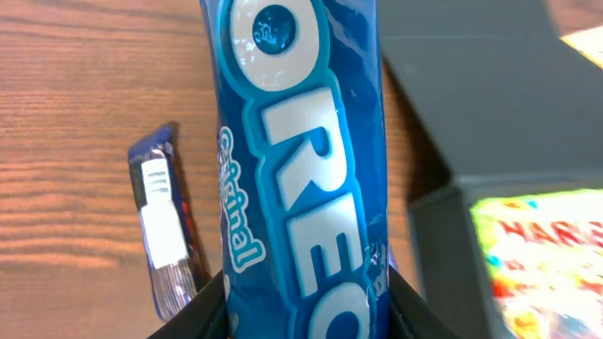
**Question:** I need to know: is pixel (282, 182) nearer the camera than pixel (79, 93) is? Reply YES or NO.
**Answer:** YES

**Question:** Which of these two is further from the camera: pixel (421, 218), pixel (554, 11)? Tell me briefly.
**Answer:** Pixel (554, 11) is the more distant one.

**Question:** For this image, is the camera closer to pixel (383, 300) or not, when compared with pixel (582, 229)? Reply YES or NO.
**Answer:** YES

